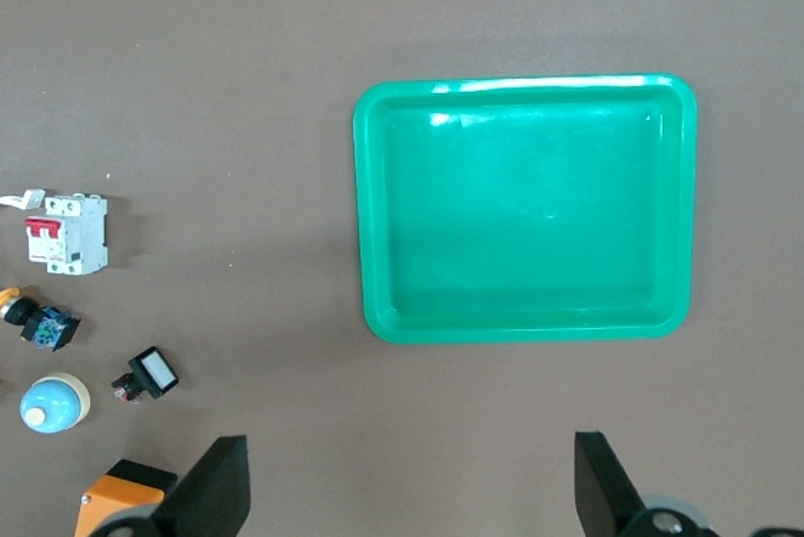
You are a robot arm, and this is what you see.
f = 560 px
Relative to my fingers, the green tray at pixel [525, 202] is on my right.
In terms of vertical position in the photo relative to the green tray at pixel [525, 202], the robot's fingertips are further down.
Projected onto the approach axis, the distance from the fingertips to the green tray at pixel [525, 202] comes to 0.417m.
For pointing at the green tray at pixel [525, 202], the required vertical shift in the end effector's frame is up.
